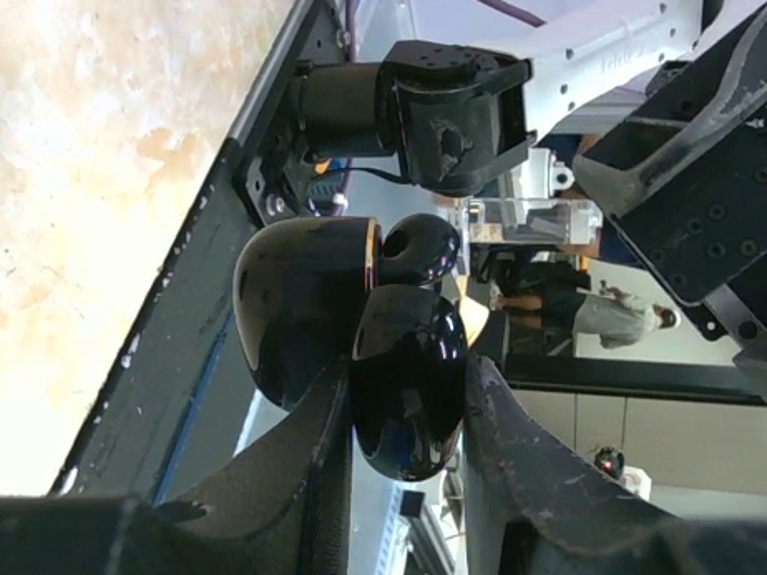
Operator: Hey, how wide's the glossy black earbud at x=412, y=346, in cm?
Robot: 2.1
Operator: Depth reading at the glossy black earbud at x=412, y=346, in cm?
Robot: 12.8
Operator: What is the length of the glossy black earbud at x=412, y=346 at its widest or tallest, whichever is longer, in cm?
Robot: 3.7
